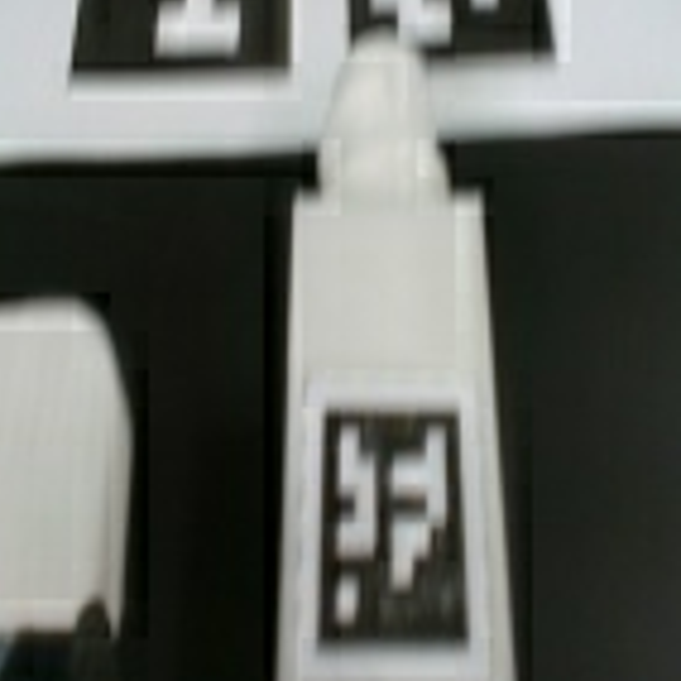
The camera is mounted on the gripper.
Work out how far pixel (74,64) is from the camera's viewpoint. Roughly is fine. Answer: about 17 centimeters
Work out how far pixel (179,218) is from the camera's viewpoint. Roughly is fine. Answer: about 16 centimeters
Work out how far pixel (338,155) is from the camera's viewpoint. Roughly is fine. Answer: about 13 centimeters
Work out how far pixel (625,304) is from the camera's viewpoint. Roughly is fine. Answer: about 15 centimeters
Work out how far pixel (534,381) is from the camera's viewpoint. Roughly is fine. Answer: about 14 centimeters
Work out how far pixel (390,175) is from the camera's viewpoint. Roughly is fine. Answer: about 13 centimeters
